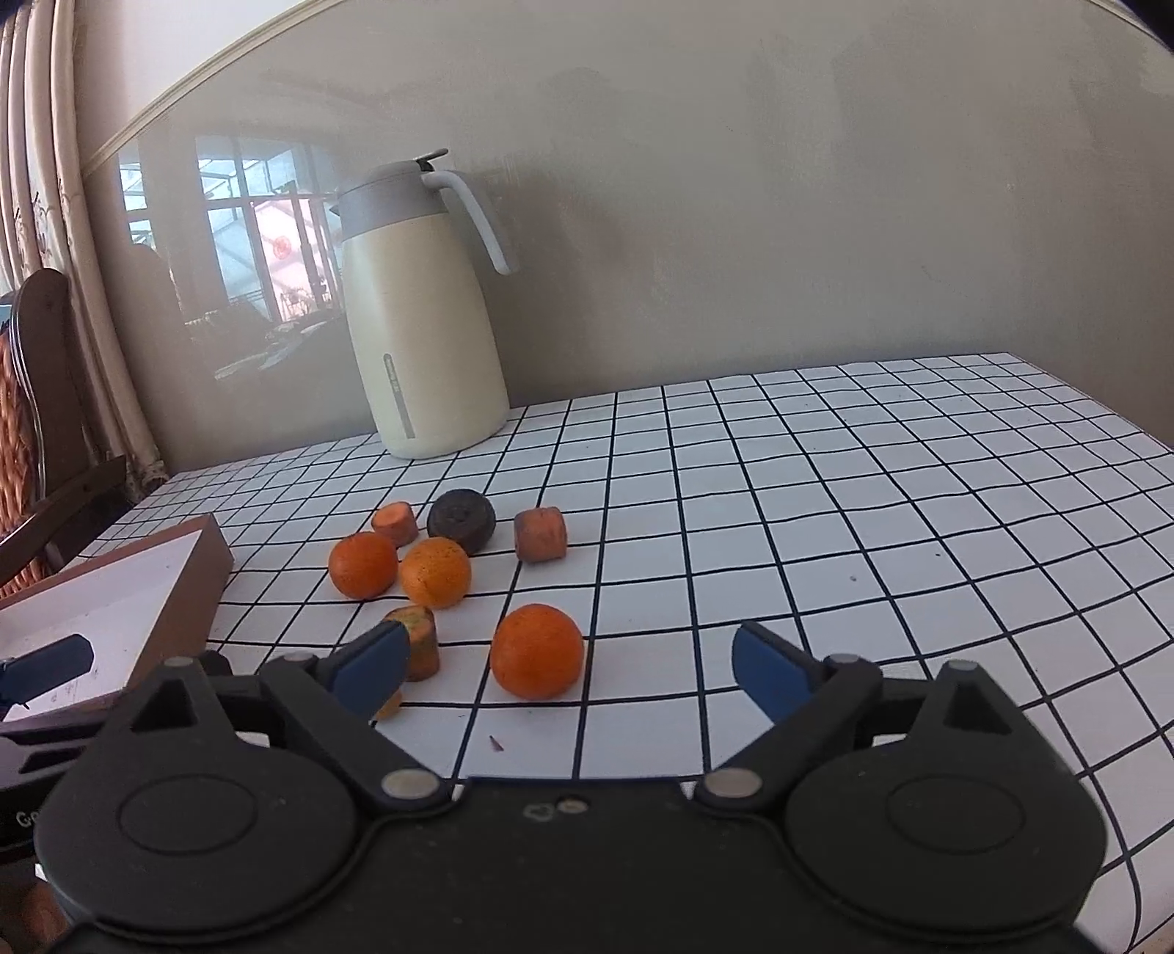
From the camera's point of view, which is nearer: the orange @ (536, 654) or the cream thermos jug @ (422, 336)?
Answer: orange
Is the breadth of the orange @ (536, 654) smaller than 17 mm? Write 1 for yes and 0 for no.
Answer: 0
how far the cream thermos jug @ (422, 336) from the orange @ (536, 654)
(in millimeters) Just the number.
Answer: 326
